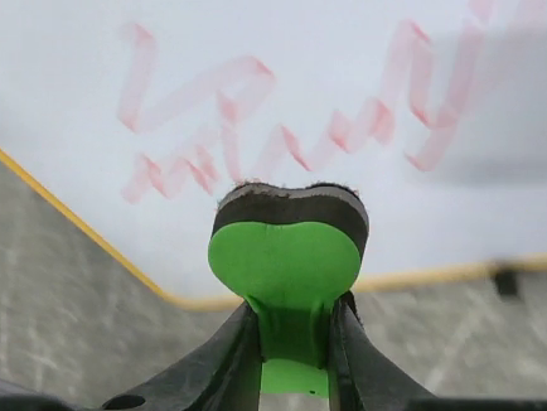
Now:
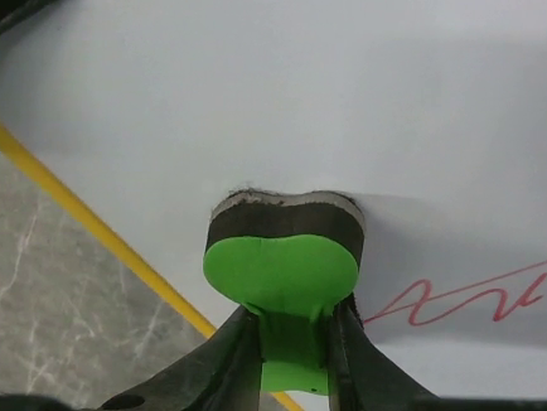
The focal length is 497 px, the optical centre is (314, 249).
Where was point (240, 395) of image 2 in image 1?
on the gripper
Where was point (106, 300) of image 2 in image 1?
[78, 288]
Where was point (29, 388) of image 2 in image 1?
[39, 377]
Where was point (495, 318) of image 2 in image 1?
hidden
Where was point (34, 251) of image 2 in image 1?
[21, 261]
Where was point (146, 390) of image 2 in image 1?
on the gripper
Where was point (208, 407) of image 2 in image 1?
on the gripper
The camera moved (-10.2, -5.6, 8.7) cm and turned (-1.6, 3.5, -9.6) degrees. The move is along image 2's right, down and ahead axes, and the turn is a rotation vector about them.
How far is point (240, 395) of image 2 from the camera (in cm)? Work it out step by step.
Match in image 1: it moves with the camera, so can't triangulate
Estimated depth ≈ 10.1 cm
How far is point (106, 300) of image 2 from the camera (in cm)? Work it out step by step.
Match in image 1: (78, 288)
Lens distortion: small
With the camera's turn undone = (78, 288) rotated by (1.6, -3.5, 9.6) degrees = (38, 231)
Shift in y = 231 − 300 = -69 px
Pixels from centre = 231 − 249 = -18 px
Depth = (focal length × move down − pixels from centre × move ahead) / shift = (497 × (-5.6) − (-18) × 8.7) / (-69) = (-2783.2 − (-156.6)) / (-69) = -2626.6 / (-69) = 38.1 cm
